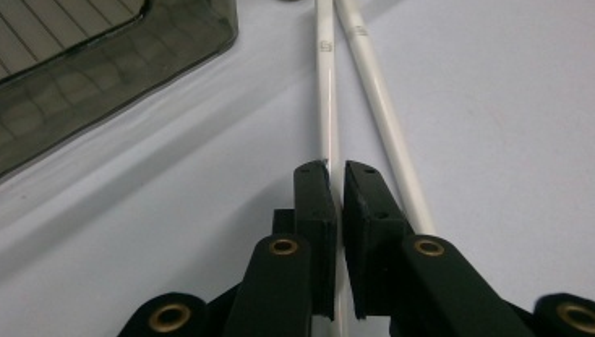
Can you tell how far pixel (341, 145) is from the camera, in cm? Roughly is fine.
12 centimetres

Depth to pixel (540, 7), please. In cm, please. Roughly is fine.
17 centimetres

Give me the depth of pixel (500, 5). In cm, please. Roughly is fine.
17 centimetres

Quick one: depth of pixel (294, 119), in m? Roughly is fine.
0.13 metres

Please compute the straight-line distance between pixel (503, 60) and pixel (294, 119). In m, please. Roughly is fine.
0.10 metres

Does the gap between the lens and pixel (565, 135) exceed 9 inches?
no

